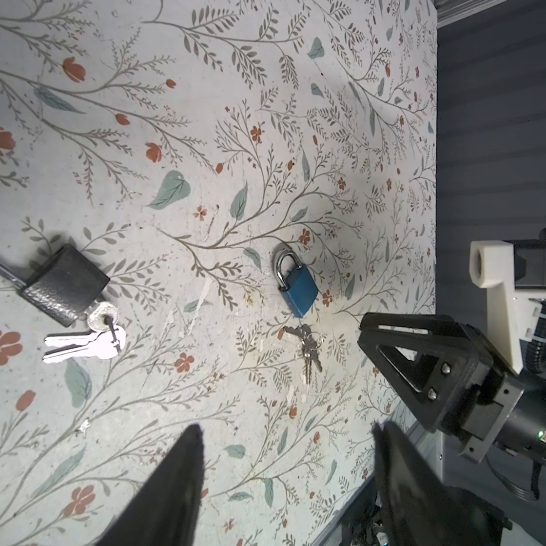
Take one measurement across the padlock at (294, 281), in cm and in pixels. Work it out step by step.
Physical size ≈ 6.4 cm
Edge pixels: (277, 250), (310, 308)
Size in pixels = √((310 - 277)² + (308 - 250)²) = 67 px
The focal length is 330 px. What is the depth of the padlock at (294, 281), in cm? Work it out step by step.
Distance = focal length · physical size / size in pixels = 330 · 6.4 / 67 = 31.5 cm
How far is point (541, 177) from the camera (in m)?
0.576
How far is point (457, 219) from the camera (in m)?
0.667
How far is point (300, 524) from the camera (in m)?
0.342
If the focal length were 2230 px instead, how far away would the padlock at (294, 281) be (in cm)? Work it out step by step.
Distance = focal length · physical size / size in pixels = 2230 · 6.4 / 67 = 213.0 cm
